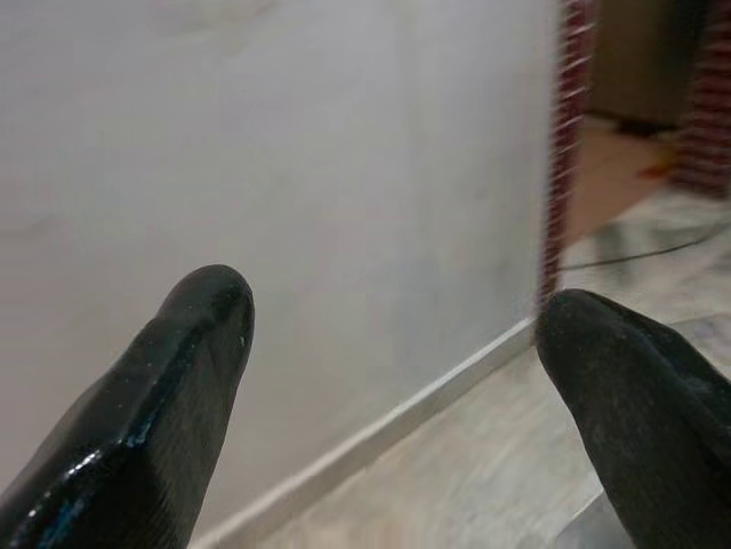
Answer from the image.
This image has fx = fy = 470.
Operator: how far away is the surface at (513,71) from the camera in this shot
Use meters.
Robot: 0.775
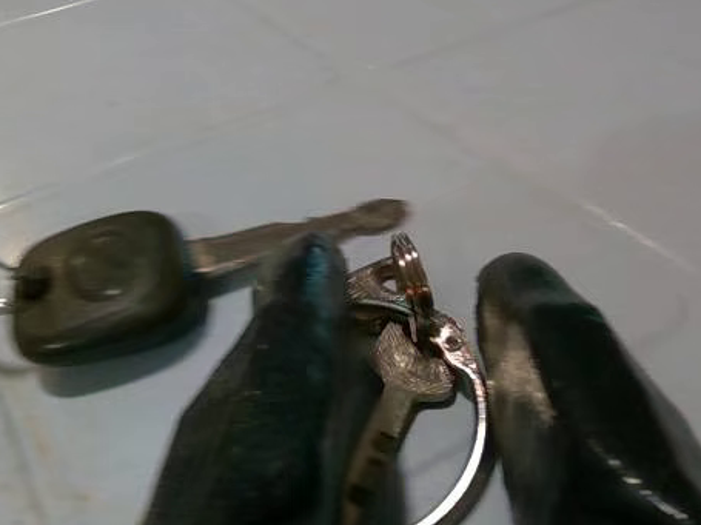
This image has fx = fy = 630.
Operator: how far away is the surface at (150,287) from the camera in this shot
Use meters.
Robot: 0.122
